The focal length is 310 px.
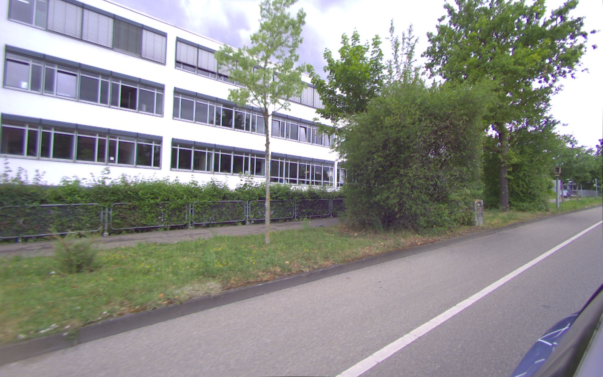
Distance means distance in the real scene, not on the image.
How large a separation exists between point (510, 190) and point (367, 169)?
1312cm

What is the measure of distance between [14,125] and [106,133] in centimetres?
496

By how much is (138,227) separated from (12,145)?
59.8 feet

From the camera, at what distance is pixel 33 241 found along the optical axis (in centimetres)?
848

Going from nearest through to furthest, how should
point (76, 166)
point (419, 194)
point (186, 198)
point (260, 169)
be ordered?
1. point (419, 194)
2. point (186, 198)
3. point (76, 166)
4. point (260, 169)

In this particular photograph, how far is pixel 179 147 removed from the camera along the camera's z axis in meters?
23.3

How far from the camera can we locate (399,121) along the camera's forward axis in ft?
27.4

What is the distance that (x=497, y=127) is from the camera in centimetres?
1723

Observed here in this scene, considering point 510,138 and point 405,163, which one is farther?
point 510,138

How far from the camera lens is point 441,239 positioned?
8159mm

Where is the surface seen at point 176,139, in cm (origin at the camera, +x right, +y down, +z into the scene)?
(-889, -323, 2299)

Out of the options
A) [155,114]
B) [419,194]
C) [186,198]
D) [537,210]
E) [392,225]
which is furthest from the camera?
[155,114]

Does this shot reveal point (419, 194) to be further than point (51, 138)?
No

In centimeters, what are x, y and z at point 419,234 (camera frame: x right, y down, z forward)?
(342, 133, 876)

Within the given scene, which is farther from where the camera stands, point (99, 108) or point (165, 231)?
point (99, 108)

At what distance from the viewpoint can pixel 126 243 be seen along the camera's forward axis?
7603mm

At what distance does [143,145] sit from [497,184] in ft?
85.6

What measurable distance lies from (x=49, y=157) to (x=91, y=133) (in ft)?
11.3

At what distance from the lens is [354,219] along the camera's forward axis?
10237 mm

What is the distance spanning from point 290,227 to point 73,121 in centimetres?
1657

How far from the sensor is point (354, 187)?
9421 millimetres

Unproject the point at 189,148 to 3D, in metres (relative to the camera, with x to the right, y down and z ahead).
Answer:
(-8.27, -2.67, 23.85)

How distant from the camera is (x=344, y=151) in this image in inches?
396
